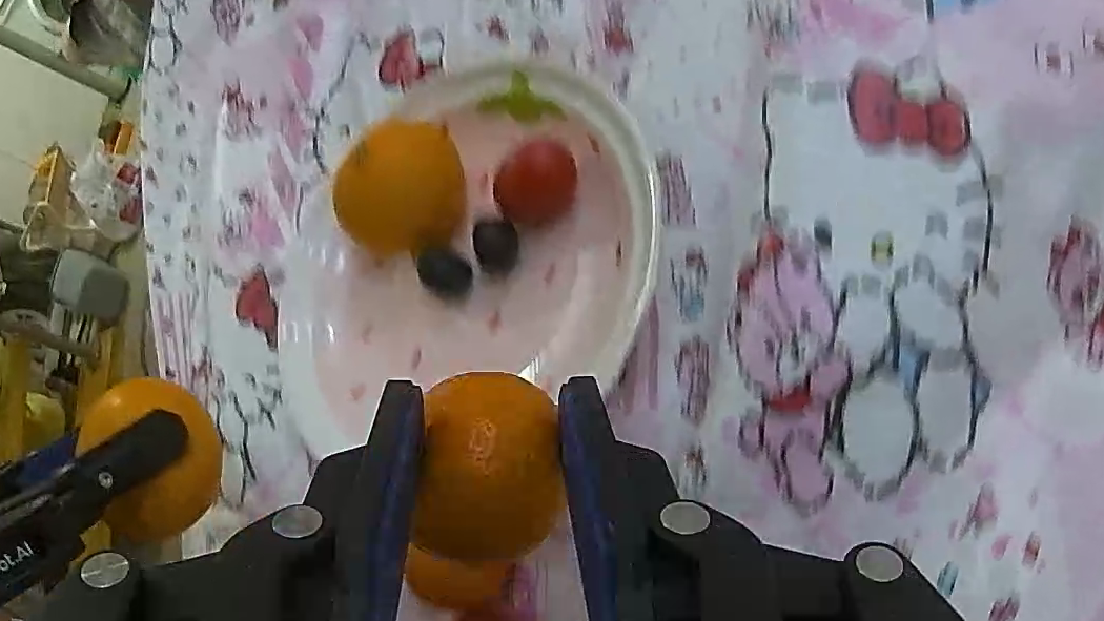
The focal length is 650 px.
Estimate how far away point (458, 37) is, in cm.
34.2
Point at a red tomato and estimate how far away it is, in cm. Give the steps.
Pixel: (536, 178)
Edge pixels: (535, 139), (535, 226)
Size in the image = 226 - 139 = 87 px
Physical size: about 3.6 cm
Distance = focal length * physical size / size in the image = 650 * 3.6 / 87 = 26.9 cm
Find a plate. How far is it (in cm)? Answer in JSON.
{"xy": [361, 325], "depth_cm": 31.6}
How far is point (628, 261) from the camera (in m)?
0.229
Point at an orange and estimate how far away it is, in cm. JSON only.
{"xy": [490, 481], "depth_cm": 11.6}
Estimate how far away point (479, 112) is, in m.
0.306
